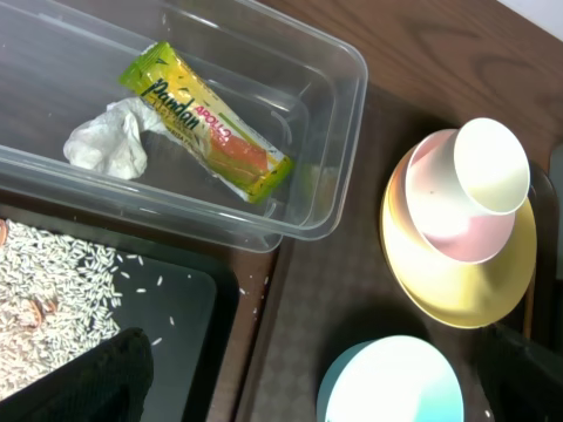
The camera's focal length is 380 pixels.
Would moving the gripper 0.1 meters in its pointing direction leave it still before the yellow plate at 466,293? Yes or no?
yes
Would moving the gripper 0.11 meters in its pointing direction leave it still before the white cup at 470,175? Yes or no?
yes
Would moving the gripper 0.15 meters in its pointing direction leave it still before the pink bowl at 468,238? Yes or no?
yes
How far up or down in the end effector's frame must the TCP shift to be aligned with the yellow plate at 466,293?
down: 0.164 meters
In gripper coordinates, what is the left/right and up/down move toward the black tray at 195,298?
left: 0.088 meters, then down: 0.113 meters
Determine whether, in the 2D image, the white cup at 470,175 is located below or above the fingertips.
above
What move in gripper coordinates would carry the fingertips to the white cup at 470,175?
right: 0.125 meters, then down: 0.033 meters, then forward: 0.210 meters
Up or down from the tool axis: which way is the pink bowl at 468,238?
down
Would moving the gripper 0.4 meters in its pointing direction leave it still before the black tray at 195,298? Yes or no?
no
